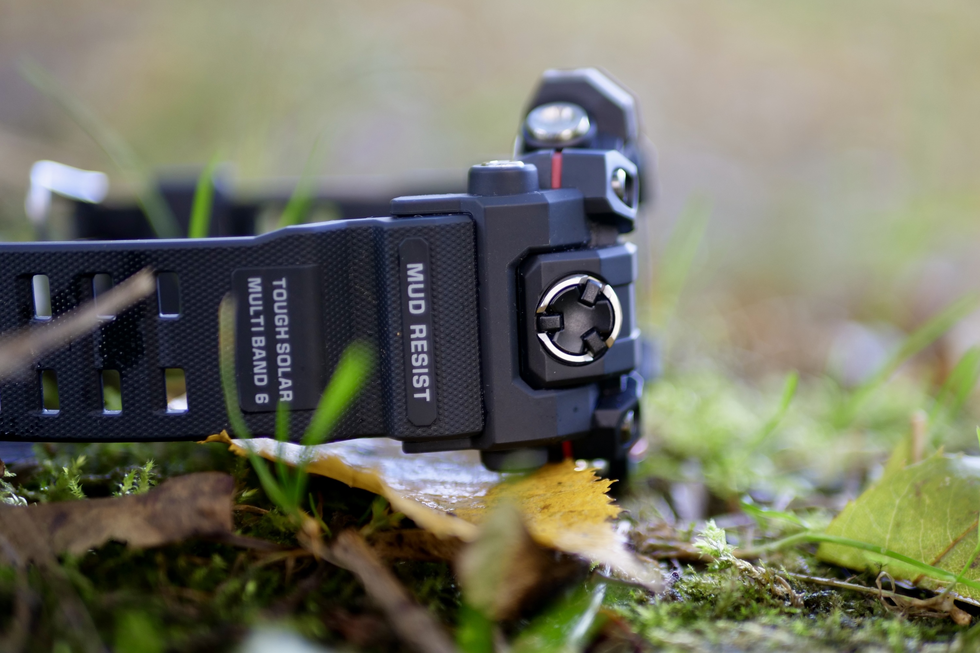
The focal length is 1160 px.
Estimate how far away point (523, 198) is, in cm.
15.2
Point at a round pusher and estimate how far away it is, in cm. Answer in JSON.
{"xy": [578, 319], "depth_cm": 15.5}
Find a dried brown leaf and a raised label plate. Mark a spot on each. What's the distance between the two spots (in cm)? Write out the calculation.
Dried brown leaf: at (511, 567), depth ≈ 12.2 cm
Raised label plate: at (417, 330), depth ≈ 15.2 cm
Offset across the image ≈ 2.7 cm
Depth offset = 15.2 - 12.2 = 3.0 cm
Total distance = sqrt(offset across the image^2 + depth offset^2) = sqrt(2.7^2 + 3.0^2) = 4.0 cm
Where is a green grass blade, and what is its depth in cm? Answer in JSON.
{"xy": [233, 402], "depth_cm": 14.8}
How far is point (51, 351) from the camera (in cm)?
15.2
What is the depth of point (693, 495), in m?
0.191
